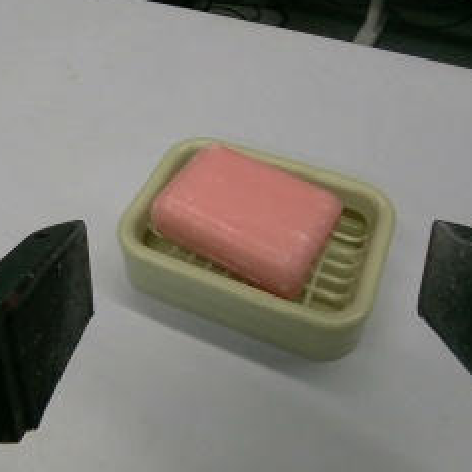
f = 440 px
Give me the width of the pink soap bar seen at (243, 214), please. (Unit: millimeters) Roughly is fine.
74 mm
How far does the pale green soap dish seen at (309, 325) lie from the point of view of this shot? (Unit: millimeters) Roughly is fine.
181 mm
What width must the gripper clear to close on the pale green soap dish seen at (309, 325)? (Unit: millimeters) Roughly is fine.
120 mm
